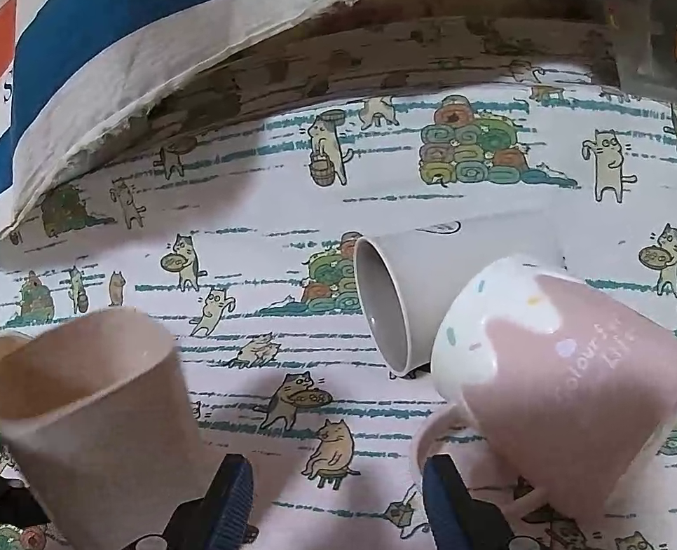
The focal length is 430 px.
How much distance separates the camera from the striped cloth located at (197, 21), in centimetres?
23.2 centimetres
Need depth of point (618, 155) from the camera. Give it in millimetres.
246 millimetres
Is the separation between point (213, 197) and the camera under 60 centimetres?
Yes
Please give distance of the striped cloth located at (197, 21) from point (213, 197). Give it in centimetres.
14.9 centimetres
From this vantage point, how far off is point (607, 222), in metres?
0.262 metres
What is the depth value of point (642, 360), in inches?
4.5 inches
